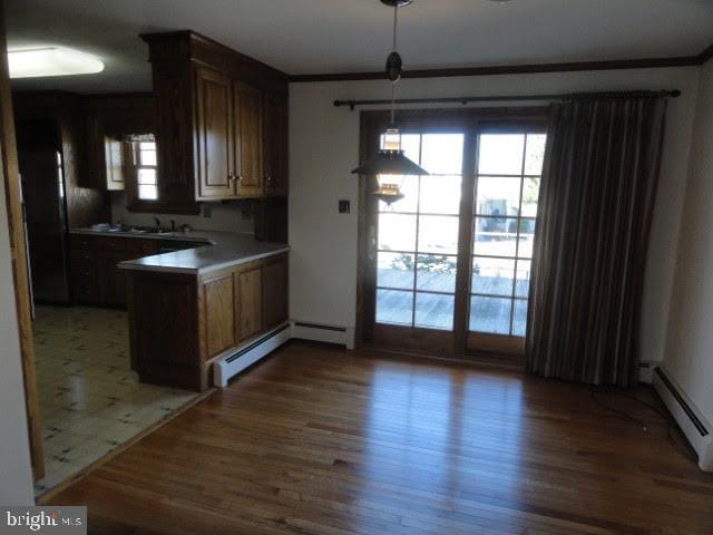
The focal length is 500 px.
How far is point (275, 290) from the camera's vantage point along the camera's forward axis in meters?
4.46

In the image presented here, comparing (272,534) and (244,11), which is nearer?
(272,534)

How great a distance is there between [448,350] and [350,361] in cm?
86

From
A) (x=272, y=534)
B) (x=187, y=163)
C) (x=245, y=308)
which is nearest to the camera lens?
(x=272, y=534)

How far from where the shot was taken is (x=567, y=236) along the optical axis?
3.69 metres

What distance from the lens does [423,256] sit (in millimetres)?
4266

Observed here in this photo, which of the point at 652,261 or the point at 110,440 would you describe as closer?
the point at 110,440

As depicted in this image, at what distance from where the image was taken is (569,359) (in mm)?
3811

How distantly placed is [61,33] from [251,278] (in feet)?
6.78

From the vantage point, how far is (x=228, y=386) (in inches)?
144

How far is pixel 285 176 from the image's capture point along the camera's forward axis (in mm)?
4488

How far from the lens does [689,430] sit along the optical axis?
2.96 m

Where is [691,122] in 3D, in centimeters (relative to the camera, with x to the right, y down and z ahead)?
(233, -101, 346)

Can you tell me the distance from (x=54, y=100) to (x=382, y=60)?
3.73 m

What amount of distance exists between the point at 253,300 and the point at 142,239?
190cm

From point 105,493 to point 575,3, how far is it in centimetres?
331

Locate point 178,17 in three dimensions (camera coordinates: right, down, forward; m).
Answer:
(-1.00, -1.41, 2.80)

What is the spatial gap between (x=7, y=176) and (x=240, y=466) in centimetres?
177

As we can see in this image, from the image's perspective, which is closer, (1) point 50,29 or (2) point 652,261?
(1) point 50,29

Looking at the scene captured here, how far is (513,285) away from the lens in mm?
4070

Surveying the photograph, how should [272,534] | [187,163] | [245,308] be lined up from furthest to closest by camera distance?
1. [245,308]
2. [187,163]
3. [272,534]

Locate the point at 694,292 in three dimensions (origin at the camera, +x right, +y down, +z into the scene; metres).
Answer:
(2.17, 0.16, 3.19)

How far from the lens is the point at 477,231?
4074 millimetres
